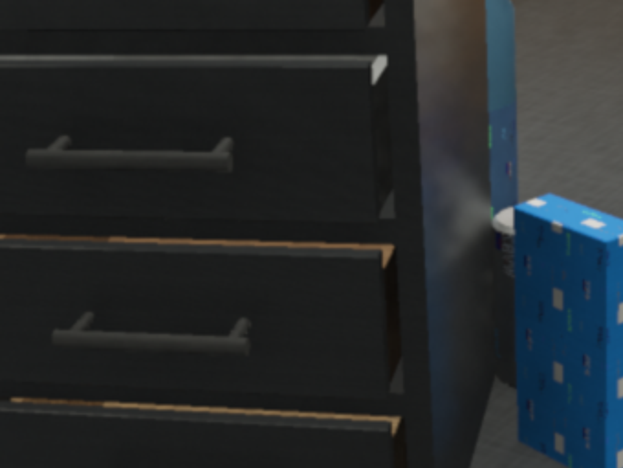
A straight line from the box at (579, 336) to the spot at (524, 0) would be 51.3 inches long.
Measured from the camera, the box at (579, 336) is 43.0 inches away.
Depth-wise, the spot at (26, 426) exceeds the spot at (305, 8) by 5.9 inches.
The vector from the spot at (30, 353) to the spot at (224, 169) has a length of 8.1 inches.
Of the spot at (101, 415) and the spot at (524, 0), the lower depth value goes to the spot at (101, 415).
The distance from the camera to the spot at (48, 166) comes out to 36.5 inches.
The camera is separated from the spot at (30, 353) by 40.2 inches.
